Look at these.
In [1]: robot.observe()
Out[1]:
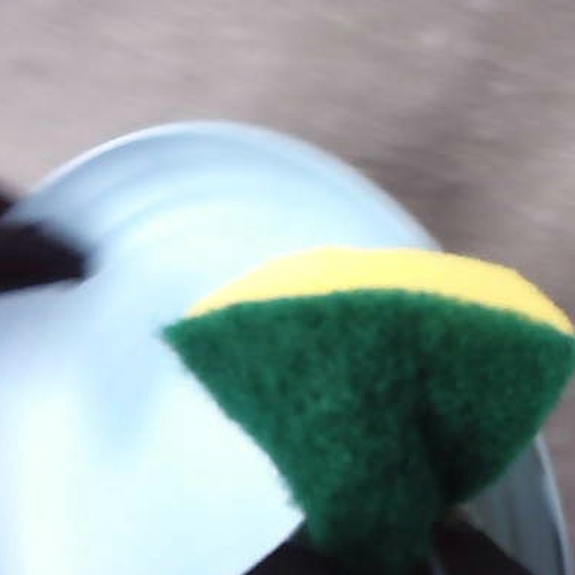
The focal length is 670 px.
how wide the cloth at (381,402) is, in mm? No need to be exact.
About 48mm.
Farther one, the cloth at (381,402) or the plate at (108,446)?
The plate.
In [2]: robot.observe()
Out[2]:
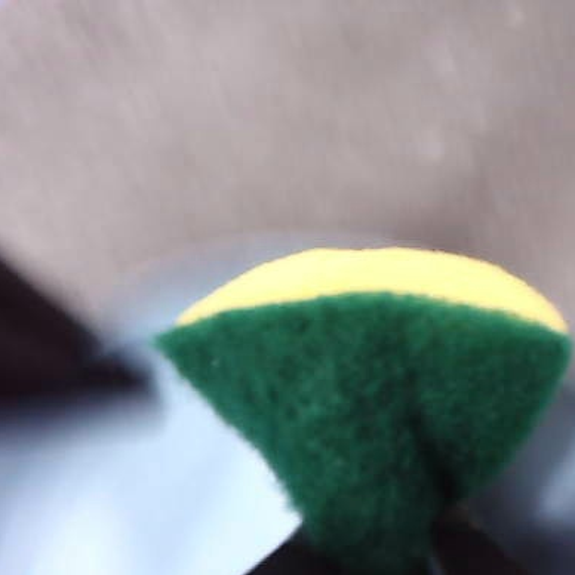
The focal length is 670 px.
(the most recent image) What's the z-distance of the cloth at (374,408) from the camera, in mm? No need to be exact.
About 87mm.
